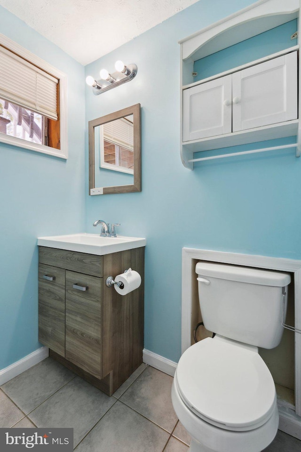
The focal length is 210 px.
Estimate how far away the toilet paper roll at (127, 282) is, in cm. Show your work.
Edges: (114, 289), (140, 275)
Real size ≈ 16.9 cm
Size in the image = sqrt((140 - 114)^2 + (289 - 275)^2) = 30 px
Depth = focal length * real size / size in the image = 210 * 16.9 / 30 = 118.3 cm
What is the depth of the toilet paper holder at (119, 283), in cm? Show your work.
Edges: (105, 280), (131, 271)
Real size ≈ 15.9 cm
Size in the image = sqrt((131 - 105)^2 + (280 - 271)^2) = 28 px
Depth = focal length * real size / size in the image = 210 * 15.9 / 28 = 119.2 cm
